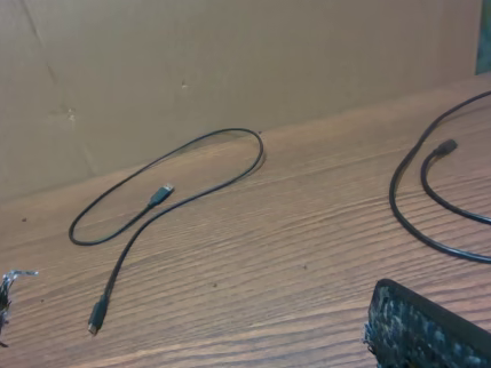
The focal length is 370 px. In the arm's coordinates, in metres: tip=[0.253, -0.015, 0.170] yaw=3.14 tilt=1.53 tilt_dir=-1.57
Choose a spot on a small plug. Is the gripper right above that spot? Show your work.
Small plug: pixel (101, 305)
Going straight down, the gripper lands: below the picture
Error right in the picture ~ -0.139 m
Error up in the picture ~ 0.189 m
Picture right, in the arm's axes = (cos(yaw), sin(yaw)) = (cos(3.14), sin(3.14)) = (-1.000, 0.002)
Picture up, in the arm's axes = (-sin(yaw), cos(yaw)) = (-0.002, -1.000)
Move = error right * picture right + error up * picture up = -0.139 * (-1.000, 0.002) + 0.189 * (-0.002, -1.000) = (0.139, -0.189) m
New position = tip + move = (0.253, -0.015) + (0.139, -0.189) = (0.392, -0.204) m
Length of the move = sqrt(0.139**2 + (-0.189)**2) = 0.235 m
Lined up (within 0.02 m)? 0.235 >= 0.02, so no
